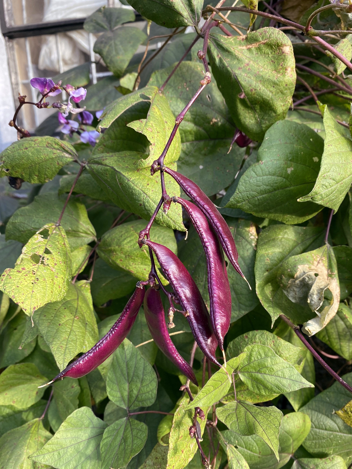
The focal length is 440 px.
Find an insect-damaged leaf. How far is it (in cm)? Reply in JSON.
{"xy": [254, 77], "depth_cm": 27.7}
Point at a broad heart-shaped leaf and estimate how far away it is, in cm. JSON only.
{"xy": [202, 129], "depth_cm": 32.4}
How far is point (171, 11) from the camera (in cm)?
27.7
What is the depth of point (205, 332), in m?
0.208
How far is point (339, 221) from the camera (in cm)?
31.1
